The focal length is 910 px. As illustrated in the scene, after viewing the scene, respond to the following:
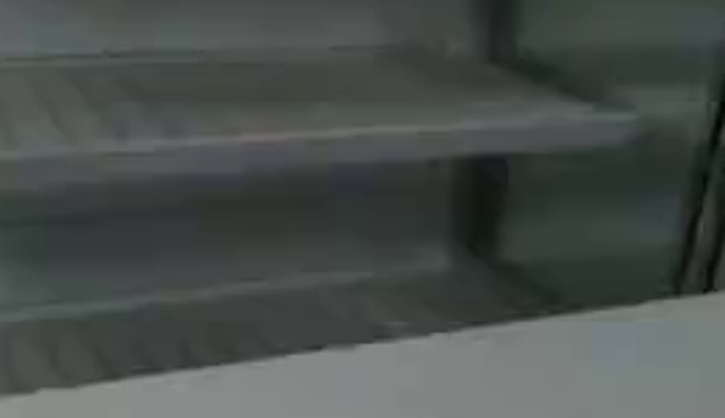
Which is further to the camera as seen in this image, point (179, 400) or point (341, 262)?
point (341, 262)

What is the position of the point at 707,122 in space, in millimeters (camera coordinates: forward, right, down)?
(1159, 398, -102)

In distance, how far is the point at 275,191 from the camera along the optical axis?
138.4 centimetres

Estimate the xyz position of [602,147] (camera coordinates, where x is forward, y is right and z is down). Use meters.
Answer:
(1.310, 0.318, -0.083)

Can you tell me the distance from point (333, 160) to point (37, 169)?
1.082ft

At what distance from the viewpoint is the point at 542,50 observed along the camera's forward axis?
1.448 meters

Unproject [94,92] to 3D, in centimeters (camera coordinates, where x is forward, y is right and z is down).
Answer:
(107.5, -32.8, -14.3)

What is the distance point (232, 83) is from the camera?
1166 mm

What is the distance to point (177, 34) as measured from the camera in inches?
49.60

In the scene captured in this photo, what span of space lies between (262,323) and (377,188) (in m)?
0.297

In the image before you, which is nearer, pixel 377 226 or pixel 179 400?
pixel 179 400

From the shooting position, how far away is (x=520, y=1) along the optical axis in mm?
1439

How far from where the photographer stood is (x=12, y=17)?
1.143 m

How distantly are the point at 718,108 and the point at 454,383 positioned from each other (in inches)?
32.96

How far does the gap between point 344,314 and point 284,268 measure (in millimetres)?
126

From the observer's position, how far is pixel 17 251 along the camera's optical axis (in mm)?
1218

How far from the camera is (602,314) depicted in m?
0.504

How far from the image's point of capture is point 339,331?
1.336 metres

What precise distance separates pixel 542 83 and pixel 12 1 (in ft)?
2.463

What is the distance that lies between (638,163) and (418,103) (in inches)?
12.15
